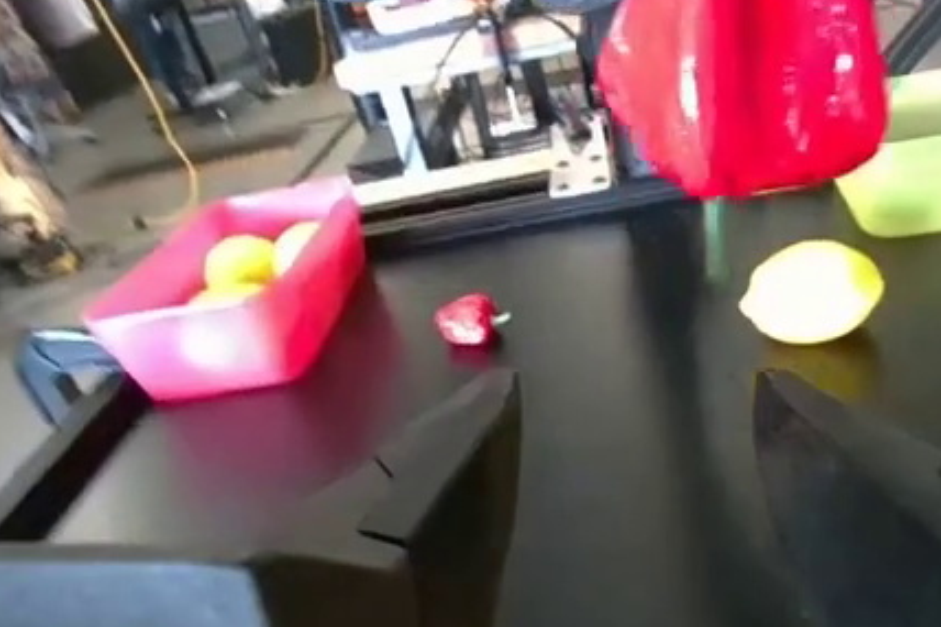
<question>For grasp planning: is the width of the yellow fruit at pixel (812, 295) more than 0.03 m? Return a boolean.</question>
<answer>True</answer>
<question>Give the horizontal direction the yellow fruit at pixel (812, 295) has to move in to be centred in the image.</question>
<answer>left</answer>
